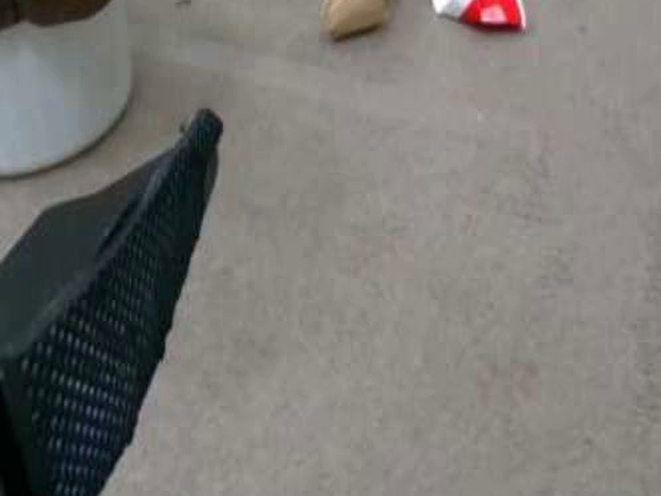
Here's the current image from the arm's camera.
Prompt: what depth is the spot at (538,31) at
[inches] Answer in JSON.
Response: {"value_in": 32.9}

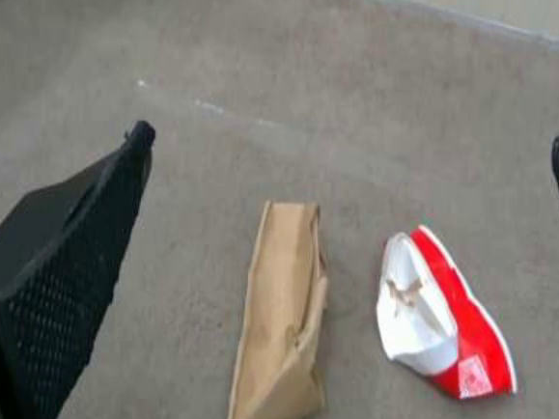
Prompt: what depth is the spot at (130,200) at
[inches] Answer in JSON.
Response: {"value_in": 4.4}

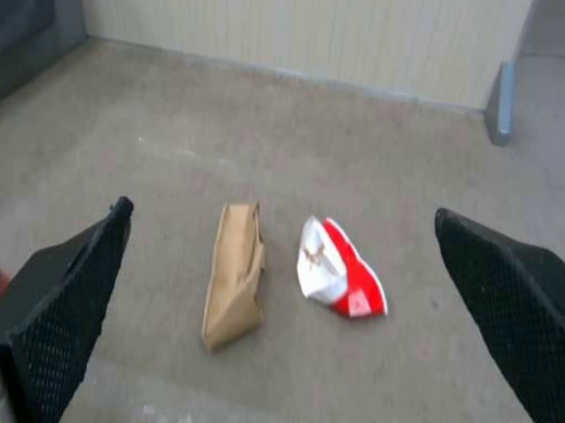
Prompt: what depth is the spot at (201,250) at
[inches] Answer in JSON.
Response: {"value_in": 23.2}

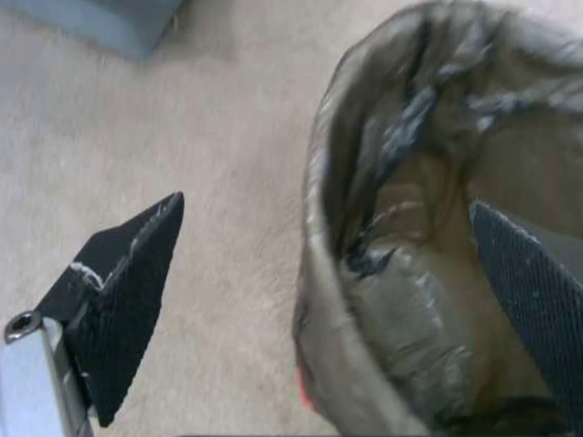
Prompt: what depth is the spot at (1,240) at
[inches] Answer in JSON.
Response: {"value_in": 16.7}

